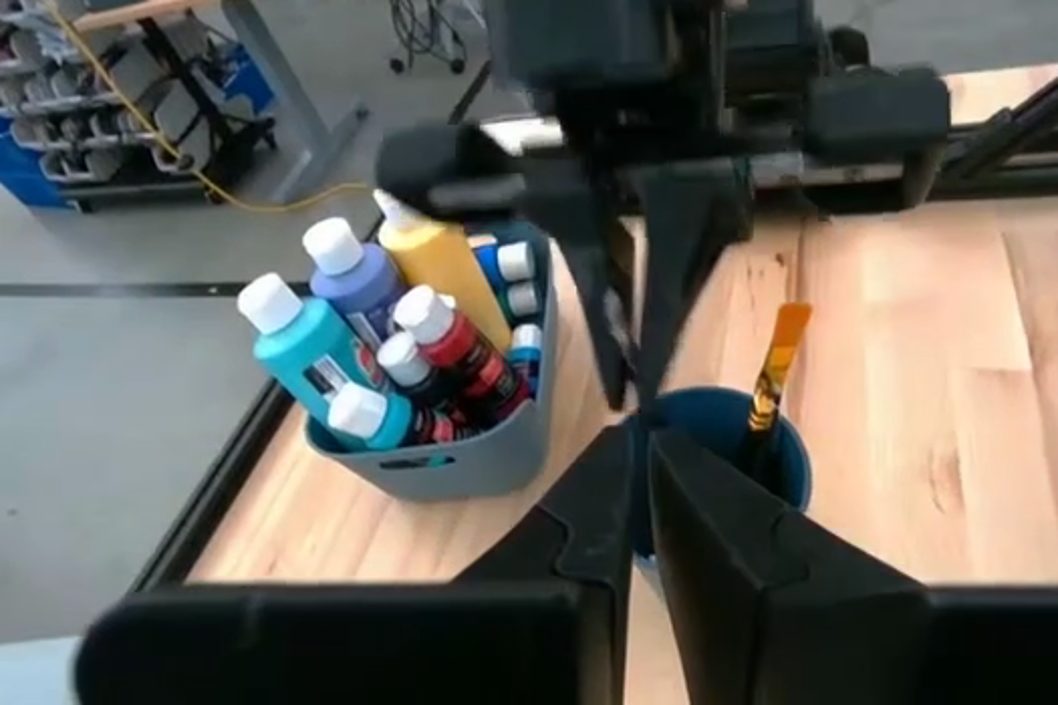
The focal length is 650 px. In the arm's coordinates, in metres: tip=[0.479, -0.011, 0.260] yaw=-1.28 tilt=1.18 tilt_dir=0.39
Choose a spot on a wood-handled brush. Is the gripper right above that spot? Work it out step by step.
Wood-handled brush: at (762, 456)
Where the gripper would land: below the image
Error right in the image: about 0.033 m
Error up in the image: about 0.099 m
Image right, in the arm's axes = (cos(yaw), sin(yaw)) = (cos(-1.28), sin(-1.28)) = (0.287, -0.958)
Image up, in the arm's axes = (-sin(yaw), cos(yaw)) = (0.958, 0.287)
Move = error right * image right + error up * image up = 0.033 * (0.287, -0.958) + 0.099 * (0.958, 0.287) = (0.104, -0.003) m
Goal = tip + move = (0.479, -0.011) + (0.104, -0.003) = (0.583, -0.014) m
Length of the move = sqrt(0.104^2 + (-0.003)^2) = 0.104 m
Lined up (within 0.02 m)? 0.104 >= 0.02, so no
